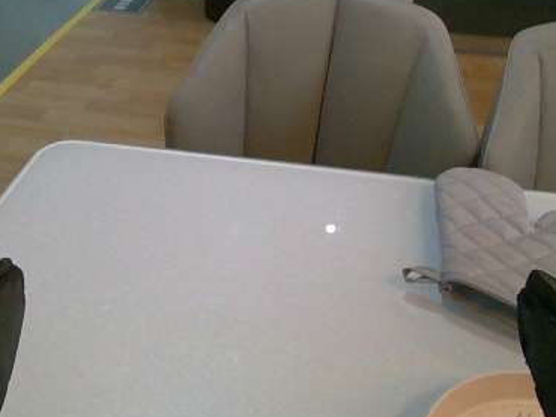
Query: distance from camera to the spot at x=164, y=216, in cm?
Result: 70.3 centimetres.
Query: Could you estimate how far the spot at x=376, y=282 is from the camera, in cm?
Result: 63.9 centimetres.
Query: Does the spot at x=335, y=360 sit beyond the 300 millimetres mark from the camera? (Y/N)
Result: Y.
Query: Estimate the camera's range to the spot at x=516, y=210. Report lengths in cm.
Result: 72.2 centimetres.
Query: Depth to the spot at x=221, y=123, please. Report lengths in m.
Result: 0.955 metres.
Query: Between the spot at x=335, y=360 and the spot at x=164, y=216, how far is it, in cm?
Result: 27.0 centimetres.
